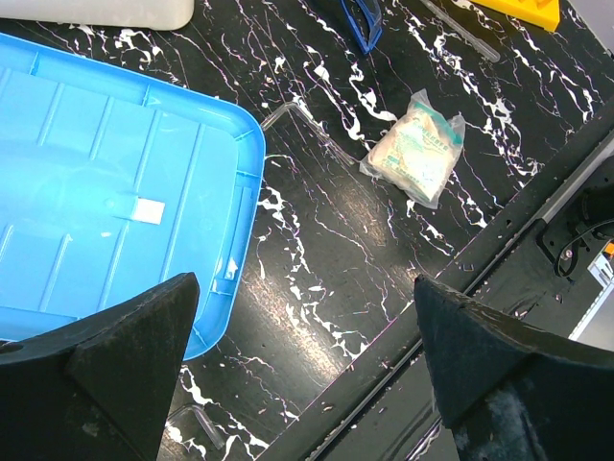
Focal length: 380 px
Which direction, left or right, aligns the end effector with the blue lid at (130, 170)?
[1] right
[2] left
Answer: [2]
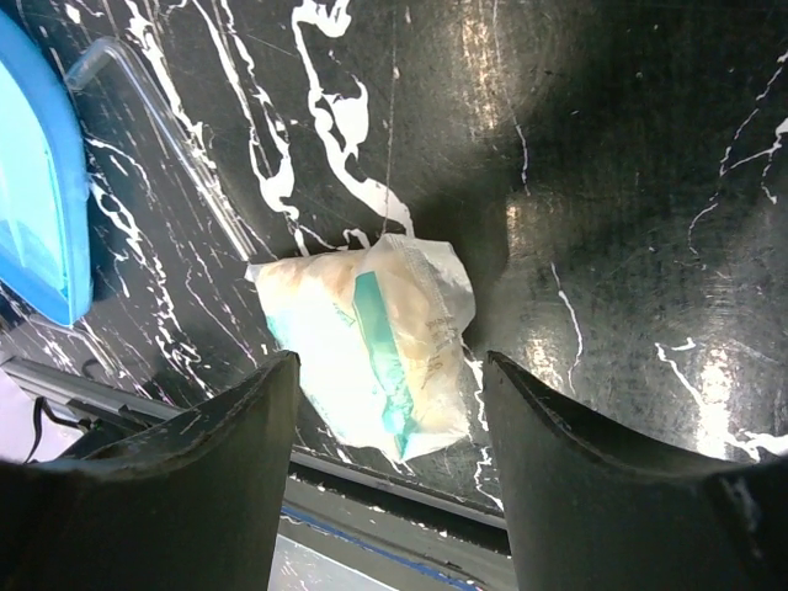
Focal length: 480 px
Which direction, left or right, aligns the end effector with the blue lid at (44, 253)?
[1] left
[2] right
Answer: [1]
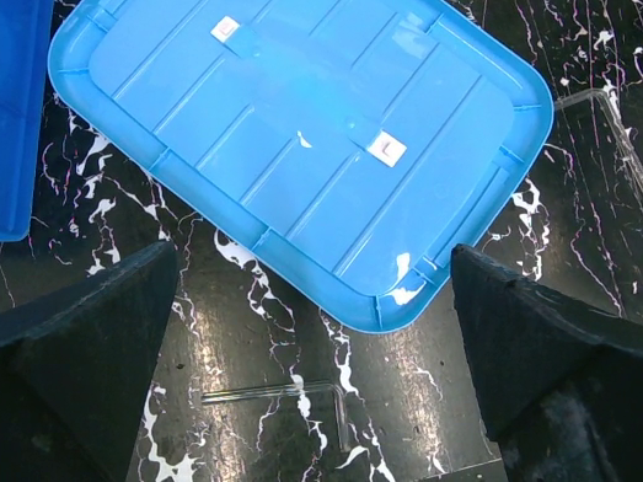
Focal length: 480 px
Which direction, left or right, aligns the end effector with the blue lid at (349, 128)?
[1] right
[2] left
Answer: [1]
